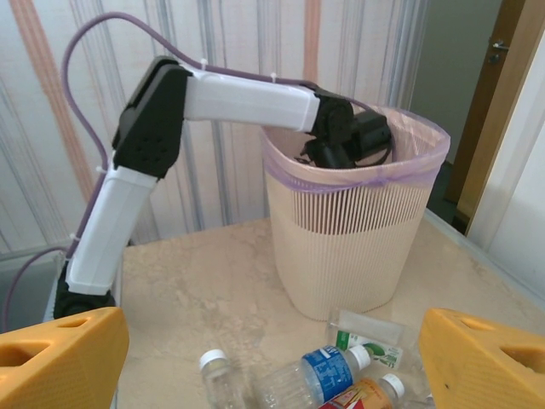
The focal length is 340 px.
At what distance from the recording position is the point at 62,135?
0.664m

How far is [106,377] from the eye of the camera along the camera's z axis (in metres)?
0.085

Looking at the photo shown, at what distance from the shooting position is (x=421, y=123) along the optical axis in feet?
1.707

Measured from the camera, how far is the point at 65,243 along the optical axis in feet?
2.551

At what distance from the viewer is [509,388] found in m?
0.060

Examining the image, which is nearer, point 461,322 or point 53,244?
point 461,322

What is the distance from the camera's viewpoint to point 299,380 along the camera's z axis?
0.447 metres

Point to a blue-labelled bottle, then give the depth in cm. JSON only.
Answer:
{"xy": [327, 374], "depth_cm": 43.5}

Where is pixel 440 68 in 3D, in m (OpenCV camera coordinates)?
(1.207, -0.948, 2.359)

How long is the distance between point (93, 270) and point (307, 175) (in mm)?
311

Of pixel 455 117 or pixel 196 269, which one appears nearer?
pixel 196 269

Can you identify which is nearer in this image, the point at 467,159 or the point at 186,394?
the point at 186,394

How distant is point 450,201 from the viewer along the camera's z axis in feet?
7.525

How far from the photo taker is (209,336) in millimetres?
557

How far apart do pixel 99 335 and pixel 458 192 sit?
249.7 centimetres

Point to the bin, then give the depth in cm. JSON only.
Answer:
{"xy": [349, 247], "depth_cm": 48.7}

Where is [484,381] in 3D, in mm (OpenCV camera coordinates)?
(43, 36, 67)

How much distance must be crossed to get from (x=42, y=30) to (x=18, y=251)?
1.567ft

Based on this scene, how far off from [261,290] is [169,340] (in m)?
0.184
